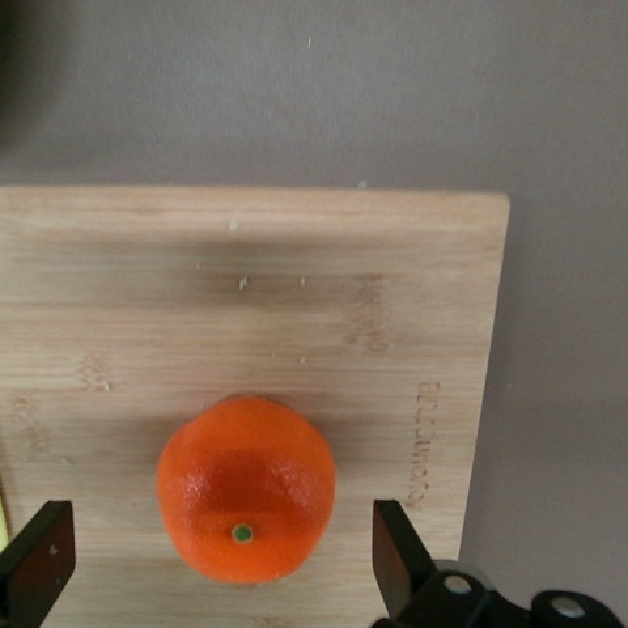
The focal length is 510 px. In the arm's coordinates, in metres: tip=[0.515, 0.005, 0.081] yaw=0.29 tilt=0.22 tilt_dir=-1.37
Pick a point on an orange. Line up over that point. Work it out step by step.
Orange: at (245, 488)
Where the gripper would land: (230, 463)
Error right in the image ~ 0.006 m
Error up in the image ~ -0.008 m
Image right, in the arm's axes = (cos(yaw), sin(yaw)) = (cos(0.29), sin(0.29)) = (0.958, 0.286)
Image up, in the arm's axes = (-sin(yaw), cos(yaw)) = (-0.286, 0.958)
Move = error right * image right + error up * image up = 0.006 * (0.958, 0.286) + (-0.008) * (-0.286, 0.958) = (0.008, -0.006) m
Target = tip + move = (0.515, 0.005) + (0.008, -0.006) = (0.523, -0.001) m
Length of the move = sqrt(0.008**2 + (-0.006)**2) = 0.010 m
Lined up before the move (within 0.02 m)? 0.010 < 0.02, so yes
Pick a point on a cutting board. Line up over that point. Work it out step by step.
Cutting board: at (225, 315)
Where the gripper would land: (230, 463)
Error right in the image ~ -0.003 m
Error up in the image ~ 0.043 m
Image right, in the arm's axes = (cos(yaw), sin(yaw)) = (cos(0.29), sin(0.29)) = (0.958, 0.286)
Image up, in the arm's axes = (-sin(yaw), cos(yaw)) = (-0.286, 0.958)
Move = error right * image right + error up * image up = -0.003 * (0.958, 0.286) + 0.043 * (-0.286, 0.958) = (-0.015, 0.040) m
Target = tip + move = (0.515, 0.005) + (-0.015, 0.040) = (0.500, 0.045) m
Length of the move = sqrt((-0.015)**2 + 0.040**2) = 0.043 m
Lined up before the move (within 0.02 m)? 0.043 >= 0.02, so no
